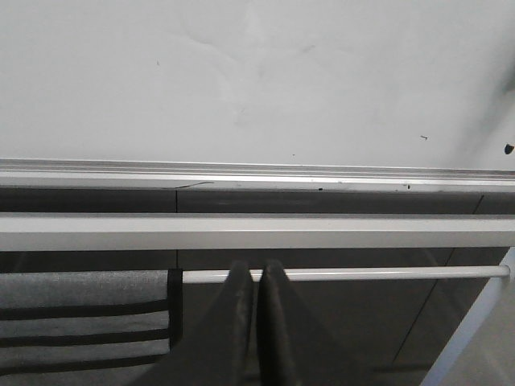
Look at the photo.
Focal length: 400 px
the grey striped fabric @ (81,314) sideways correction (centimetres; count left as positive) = 14
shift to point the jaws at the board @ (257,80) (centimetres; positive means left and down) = (0, -4)
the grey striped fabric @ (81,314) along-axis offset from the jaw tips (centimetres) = 17
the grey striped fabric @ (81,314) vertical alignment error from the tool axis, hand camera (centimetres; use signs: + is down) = 14
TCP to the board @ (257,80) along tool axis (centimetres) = 13
